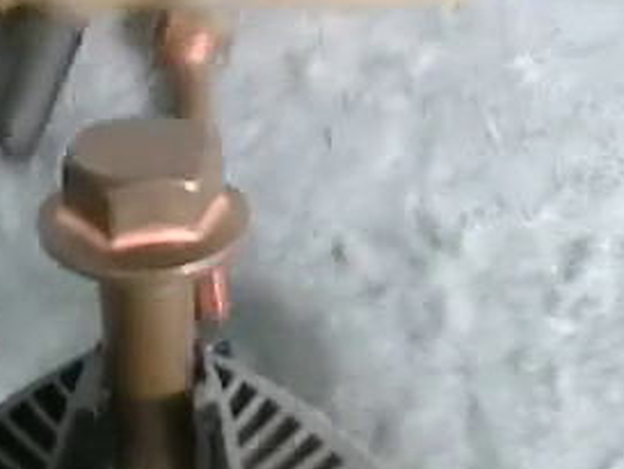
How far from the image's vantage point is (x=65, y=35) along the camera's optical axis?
9.50 inches

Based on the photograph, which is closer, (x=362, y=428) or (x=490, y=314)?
(x=362, y=428)

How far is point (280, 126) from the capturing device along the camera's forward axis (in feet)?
0.891

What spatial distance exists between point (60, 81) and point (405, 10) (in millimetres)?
109

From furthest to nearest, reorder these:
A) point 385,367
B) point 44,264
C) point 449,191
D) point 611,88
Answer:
point 611,88
point 449,191
point 385,367
point 44,264

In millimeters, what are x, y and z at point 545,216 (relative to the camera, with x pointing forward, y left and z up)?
(299, -65, 5)

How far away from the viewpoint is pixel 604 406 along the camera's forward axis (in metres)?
0.287

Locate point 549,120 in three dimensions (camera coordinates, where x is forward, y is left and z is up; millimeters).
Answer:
(311, -68, 33)

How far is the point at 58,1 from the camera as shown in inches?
9.67

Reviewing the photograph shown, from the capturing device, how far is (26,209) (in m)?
0.236

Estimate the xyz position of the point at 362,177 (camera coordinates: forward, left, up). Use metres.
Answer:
(0.278, -0.013, 0.015)

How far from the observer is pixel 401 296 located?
0.271 meters

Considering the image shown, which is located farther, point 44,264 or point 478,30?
point 478,30

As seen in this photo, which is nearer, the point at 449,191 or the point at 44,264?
the point at 44,264

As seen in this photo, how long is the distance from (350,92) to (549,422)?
0.101 meters

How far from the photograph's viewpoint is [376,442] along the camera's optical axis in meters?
0.255

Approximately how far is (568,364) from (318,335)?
0.072 m

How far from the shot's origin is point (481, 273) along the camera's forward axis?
0.284m

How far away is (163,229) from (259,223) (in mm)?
160

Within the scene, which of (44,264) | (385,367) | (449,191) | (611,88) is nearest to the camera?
(44,264)

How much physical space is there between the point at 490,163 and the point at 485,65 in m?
0.031

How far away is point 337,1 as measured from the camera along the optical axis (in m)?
0.287

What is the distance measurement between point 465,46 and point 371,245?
0.073 metres
